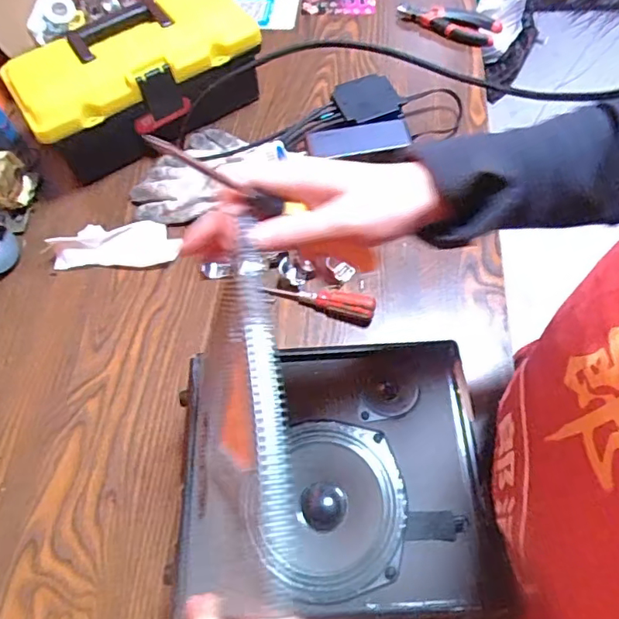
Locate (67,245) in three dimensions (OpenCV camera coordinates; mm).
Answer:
(-279, -74, 613)

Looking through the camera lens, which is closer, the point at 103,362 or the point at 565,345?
the point at 565,345

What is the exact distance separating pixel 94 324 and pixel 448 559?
0.428 metres

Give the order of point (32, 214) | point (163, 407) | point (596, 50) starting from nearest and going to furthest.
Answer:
point (163, 407) < point (32, 214) < point (596, 50)

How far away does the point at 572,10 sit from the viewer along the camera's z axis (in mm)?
1710

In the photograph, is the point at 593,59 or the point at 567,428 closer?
the point at 567,428

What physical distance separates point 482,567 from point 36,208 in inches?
24.47

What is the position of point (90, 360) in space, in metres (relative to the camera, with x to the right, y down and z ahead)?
(-0.233, 0.054, 0.566)

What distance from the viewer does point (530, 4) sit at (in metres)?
1.610

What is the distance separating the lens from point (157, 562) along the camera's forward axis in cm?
47.1

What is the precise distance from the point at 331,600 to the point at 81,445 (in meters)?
0.290

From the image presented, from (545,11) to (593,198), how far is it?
1.723 metres

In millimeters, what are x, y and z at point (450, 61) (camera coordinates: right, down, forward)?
(211, -371, 777)

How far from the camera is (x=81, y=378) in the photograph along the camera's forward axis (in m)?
0.557

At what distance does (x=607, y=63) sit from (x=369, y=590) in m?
2.122

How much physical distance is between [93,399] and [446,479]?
35.6cm

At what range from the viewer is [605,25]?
1.763 m

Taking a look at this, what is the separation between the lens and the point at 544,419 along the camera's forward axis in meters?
0.294

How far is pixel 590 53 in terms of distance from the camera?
1815 mm

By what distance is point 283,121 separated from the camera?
0.721 m

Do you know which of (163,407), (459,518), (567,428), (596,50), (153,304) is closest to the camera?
(567,428)

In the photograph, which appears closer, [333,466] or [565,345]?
[565,345]

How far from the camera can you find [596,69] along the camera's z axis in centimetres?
187.0
